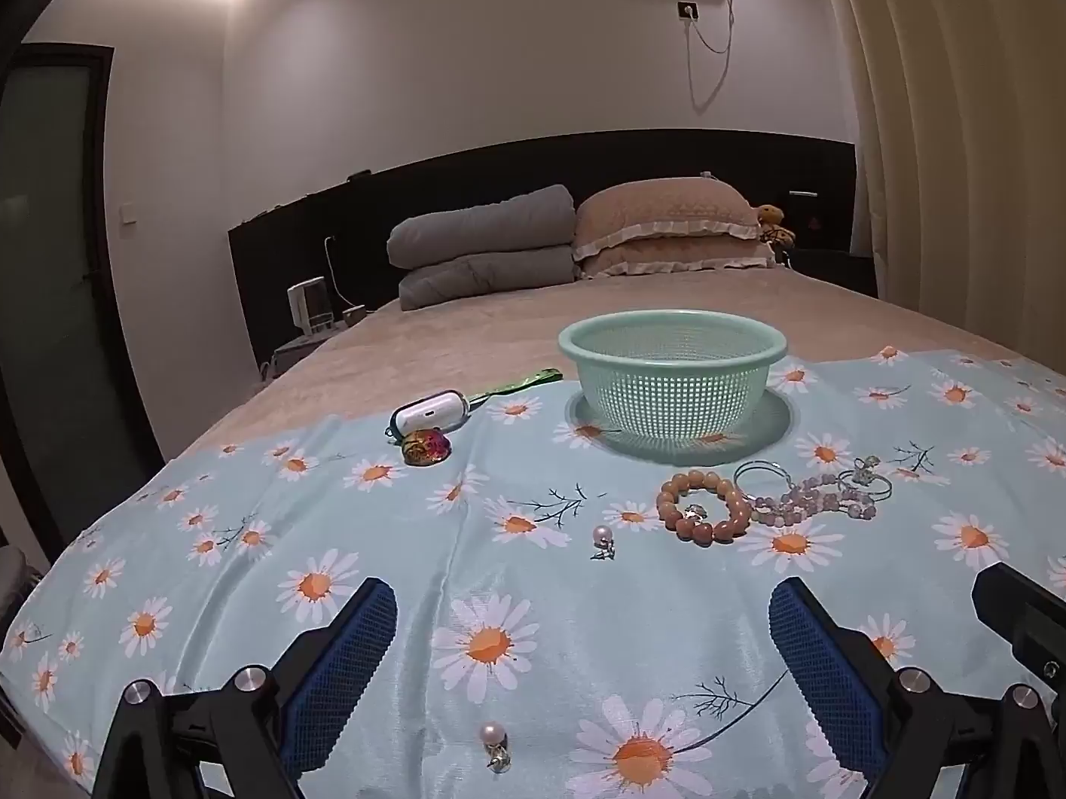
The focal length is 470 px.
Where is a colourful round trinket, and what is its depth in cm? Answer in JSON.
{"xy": [428, 446], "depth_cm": 40.8}
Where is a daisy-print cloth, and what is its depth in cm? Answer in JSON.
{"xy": [552, 640], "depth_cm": 21.8}
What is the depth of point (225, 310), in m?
1.70
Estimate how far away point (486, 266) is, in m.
1.41
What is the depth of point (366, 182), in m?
1.63
